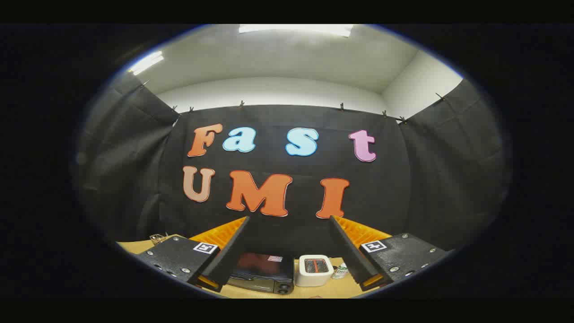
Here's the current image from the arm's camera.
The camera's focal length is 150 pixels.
Question: Measure the straight-line distance from point 214,195 to point 168,207. In mm, please. Digits only.
Answer: 479

Question: If I'm looking through this camera, how far away is point 214,195 in mm? Digits only.
Answer: 729

Question: Q: distance between point 215,184 and point 279,164 in mm? Digits only.
Answer: 382

Question: What's the depth of point 274,217 in this frame in mm? Digits only.
Answer: 687

Question: How far into the scene is point 390,223, counting from the camera in mm? Digits only.
Answer: 672

Question: does point 279,164 exceed 500 millimetres in distance from the camera
Answer: yes

Question: How far back from the lens is point 236,186 in mm? Digits only.
Answer: 723

Question: How much distance lies between point 236,186 and point 390,223, point to point in mm? Digits only.
Answer: 922

